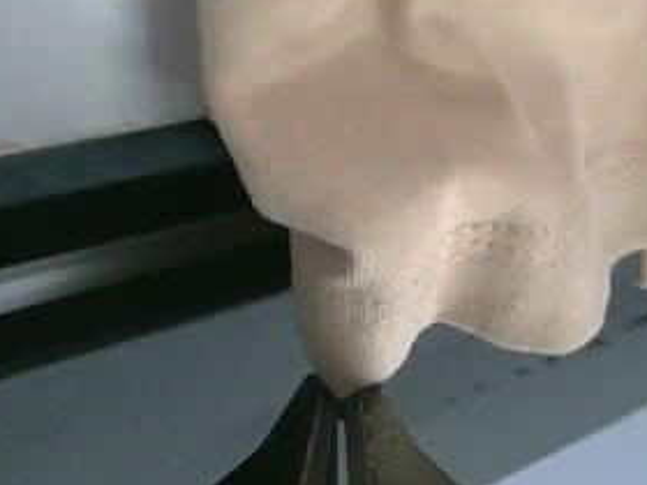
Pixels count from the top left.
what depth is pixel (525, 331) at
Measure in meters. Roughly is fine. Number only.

0.15

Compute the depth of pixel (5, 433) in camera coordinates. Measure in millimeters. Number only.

141

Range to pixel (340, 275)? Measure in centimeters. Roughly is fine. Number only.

13

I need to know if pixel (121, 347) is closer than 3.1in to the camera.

no

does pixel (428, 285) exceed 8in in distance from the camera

no

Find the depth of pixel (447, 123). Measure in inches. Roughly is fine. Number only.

5

